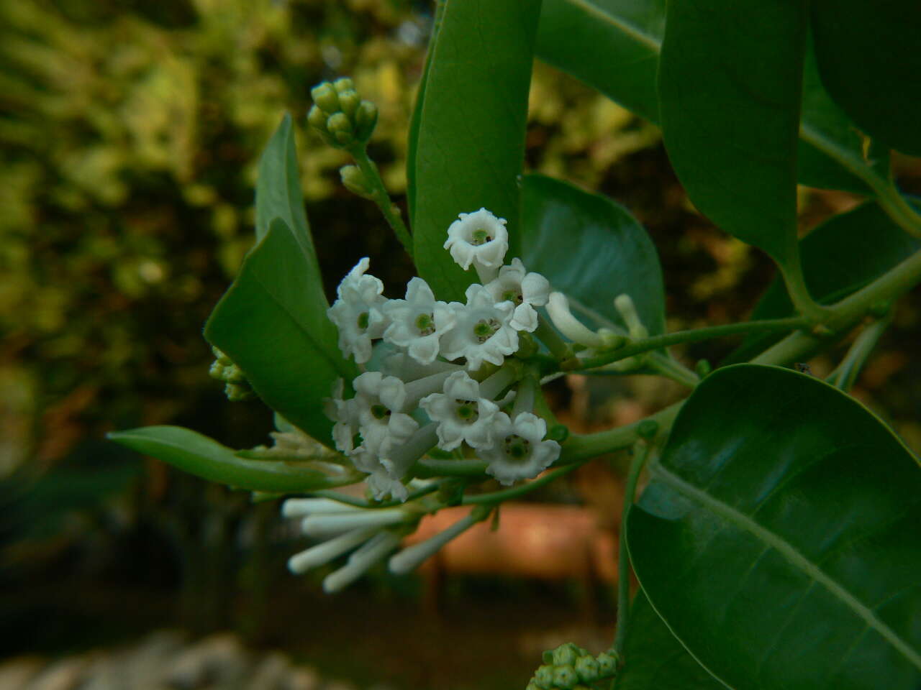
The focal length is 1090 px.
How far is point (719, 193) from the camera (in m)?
0.140
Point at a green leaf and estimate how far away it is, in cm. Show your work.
Position in the image: (220, 461)
Edges: (109, 433), (339, 485)
Span in the image = √((339 − 109)² + (485 − 433)²) = 236 px
Physical span ≈ 2.9 cm
Depth = focal length × physical span / span in the image = 1090 × 2.9 / 236 = 13.4 cm
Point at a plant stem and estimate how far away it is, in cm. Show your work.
Position in the image: (686, 338)
Edges: (565, 364), (804, 318)
Span in the image = √((804 − 565)² + (364 − 318)²) = 243 px
Physical span ≈ 2.9 cm
Depth = focal length × physical span / span in the image = 1090 × 2.9 / 243 = 13.0 cm
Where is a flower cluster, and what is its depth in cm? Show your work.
Position in the image: (439, 366)
Edges: (395, 496), (492, 214)
Span in the image = √((492 − 395)² + (496 − 214)²) = 298 px
Physical span ≈ 3.3 cm
Depth = focal length × physical span / span in the image = 1090 × 3.3 / 298 = 12.1 cm
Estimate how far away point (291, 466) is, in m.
0.136
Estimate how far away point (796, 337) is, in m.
0.149
